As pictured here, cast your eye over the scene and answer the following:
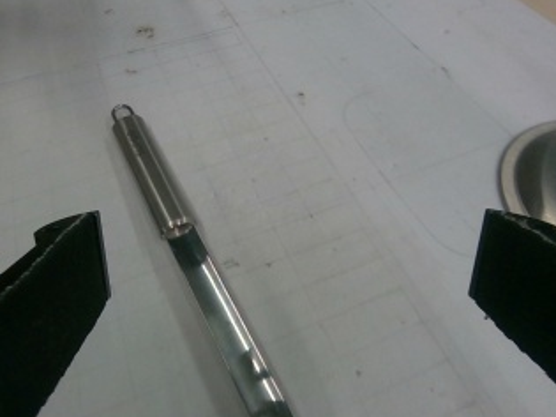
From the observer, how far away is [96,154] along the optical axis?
9.76 inches

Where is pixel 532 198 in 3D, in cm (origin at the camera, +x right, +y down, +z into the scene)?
(14.8, -0.6, 23.6)

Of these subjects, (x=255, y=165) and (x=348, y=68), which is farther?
(x=348, y=68)

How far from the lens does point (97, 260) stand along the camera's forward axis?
0.235ft

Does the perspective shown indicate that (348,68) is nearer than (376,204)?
No

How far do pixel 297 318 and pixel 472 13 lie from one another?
329 millimetres

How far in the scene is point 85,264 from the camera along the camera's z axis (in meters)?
0.067

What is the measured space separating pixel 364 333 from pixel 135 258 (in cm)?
12.7

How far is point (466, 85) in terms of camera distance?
30.1 centimetres

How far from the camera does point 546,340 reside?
77 millimetres

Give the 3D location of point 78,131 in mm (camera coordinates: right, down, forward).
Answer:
(-141, -54, 259)

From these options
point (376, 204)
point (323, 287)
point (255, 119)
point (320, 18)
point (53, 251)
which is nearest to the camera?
point (53, 251)

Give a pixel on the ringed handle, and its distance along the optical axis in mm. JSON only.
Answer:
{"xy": [149, 170], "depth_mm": 225}

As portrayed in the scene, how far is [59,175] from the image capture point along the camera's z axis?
23.6 cm

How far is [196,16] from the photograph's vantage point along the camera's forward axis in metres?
0.345

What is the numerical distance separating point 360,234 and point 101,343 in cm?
14.9

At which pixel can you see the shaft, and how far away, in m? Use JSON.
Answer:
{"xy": [226, 322], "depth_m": 0.190}

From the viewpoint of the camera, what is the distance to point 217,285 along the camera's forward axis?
20.1 cm

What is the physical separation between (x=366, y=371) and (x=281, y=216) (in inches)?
3.67
